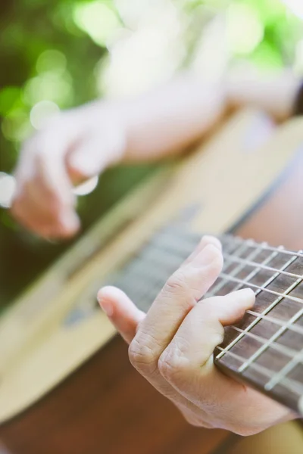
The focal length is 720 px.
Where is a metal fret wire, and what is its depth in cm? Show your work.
Pixel: (267, 308)
Edges: (218, 358), (295, 258)
Span in the image = √((295 - 218)² + (358 - 258)²) = 126 px
Actual span ≈ 4.5 cm
Depth = focal length × actual span / span in the image = 720 × 4.5 / 126 = 25.7 cm
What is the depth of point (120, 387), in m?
0.329
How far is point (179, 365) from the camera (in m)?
0.254
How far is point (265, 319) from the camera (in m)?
0.253
